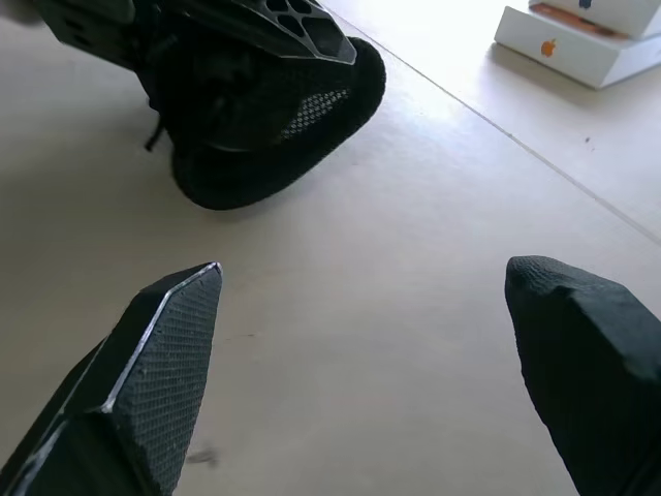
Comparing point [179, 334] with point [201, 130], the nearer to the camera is point [179, 334].
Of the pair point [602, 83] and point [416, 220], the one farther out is point [602, 83].
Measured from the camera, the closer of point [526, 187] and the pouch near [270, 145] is the pouch near [270, 145].
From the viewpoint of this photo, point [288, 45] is 14.0 cm away.
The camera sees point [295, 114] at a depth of 16.8 cm.
